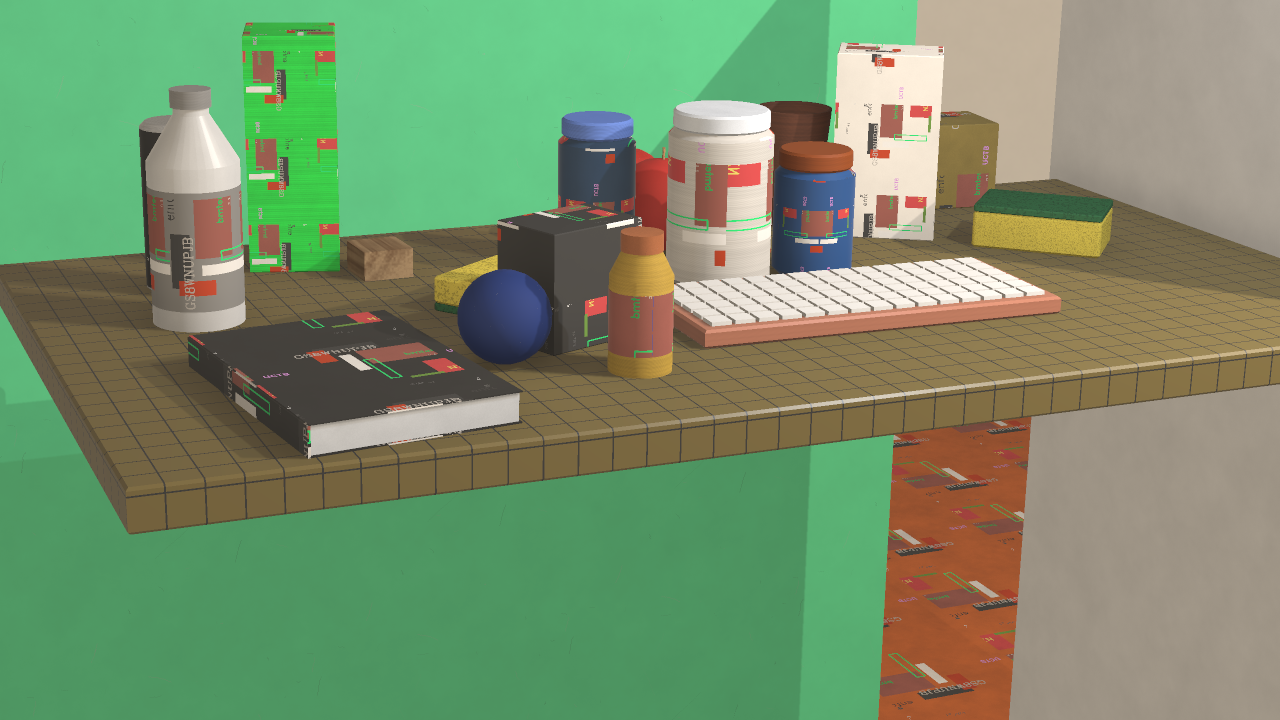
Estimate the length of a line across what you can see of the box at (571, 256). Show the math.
Physical size: about 10.4 cm
Edge pixels: (562, 207), (589, 346)
Size in the image = sqrt((589 - 562)^2 + (346 - 207)^2) = 142 px
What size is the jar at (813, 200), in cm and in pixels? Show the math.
Physical size: about 10.4 cm
Edge pixels: (811, 270), (816, 141)
Size in the image = sqrt((816 - 811)^2 + (270 - 141)^2) = 129 px
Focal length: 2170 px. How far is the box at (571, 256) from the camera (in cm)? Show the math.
Distance = focal length * physical size / size in the image = 2170 * 10.4 / 142 = 158.9 cm
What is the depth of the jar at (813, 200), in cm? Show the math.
Distance = focal length * physical size / size in the image = 2170 * 10.4 / 129 = 174.9 cm
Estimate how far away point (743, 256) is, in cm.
171.4
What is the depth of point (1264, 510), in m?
1.918
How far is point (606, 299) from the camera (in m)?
1.572
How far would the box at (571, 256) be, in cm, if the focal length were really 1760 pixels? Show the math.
Distance = focal length * physical size / size in the image = 1760 * 10.4 / 142 = 128.9 cm
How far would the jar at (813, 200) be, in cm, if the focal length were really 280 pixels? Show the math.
Distance = focal length * physical size / size in the image = 280 * 10.4 / 129 = 22.6 cm
